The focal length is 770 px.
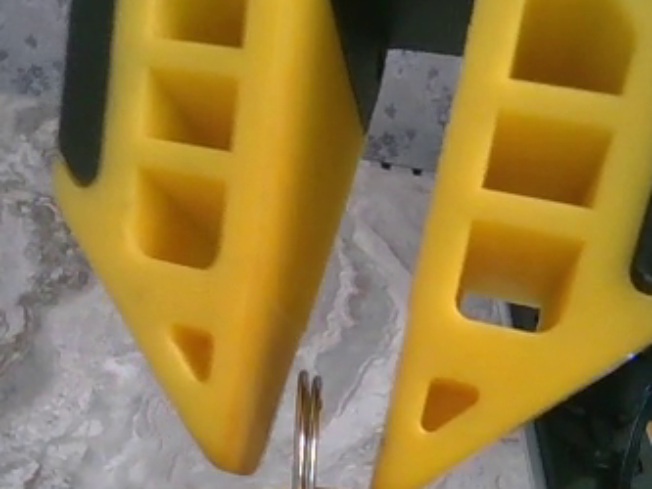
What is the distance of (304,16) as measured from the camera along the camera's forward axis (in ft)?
0.272

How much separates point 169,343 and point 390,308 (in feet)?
1.514

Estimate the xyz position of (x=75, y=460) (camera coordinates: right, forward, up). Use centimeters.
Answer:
(-13.1, 39.3, -11.3)

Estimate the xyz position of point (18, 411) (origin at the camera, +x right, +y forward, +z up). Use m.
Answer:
(-0.167, 0.409, -0.091)

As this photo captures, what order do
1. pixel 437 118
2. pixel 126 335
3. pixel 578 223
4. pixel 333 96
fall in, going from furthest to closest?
pixel 437 118 > pixel 126 335 > pixel 333 96 > pixel 578 223

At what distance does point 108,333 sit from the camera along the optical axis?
1.533ft

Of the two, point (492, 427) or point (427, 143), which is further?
point (427, 143)

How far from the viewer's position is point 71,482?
38.4 cm

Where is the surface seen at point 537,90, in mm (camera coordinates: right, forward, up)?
(20, 73, 14)

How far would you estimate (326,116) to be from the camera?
10.0cm

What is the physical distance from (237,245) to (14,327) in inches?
16.39

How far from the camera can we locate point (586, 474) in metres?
0.449

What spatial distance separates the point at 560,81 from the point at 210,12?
0.130ft

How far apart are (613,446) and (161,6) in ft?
1.462

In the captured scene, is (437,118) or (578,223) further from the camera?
(437,118)

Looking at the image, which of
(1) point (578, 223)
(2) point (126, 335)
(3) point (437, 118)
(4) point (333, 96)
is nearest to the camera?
(1) point (578, 223)

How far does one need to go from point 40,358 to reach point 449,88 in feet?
1.479

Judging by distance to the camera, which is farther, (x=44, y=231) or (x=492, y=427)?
(x=44, y=231)

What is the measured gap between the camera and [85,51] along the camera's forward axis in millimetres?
83

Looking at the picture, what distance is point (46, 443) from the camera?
0.398m

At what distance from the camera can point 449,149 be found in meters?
0.076

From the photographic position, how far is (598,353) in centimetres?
7.4

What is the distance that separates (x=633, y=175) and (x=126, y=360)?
1.362 feet
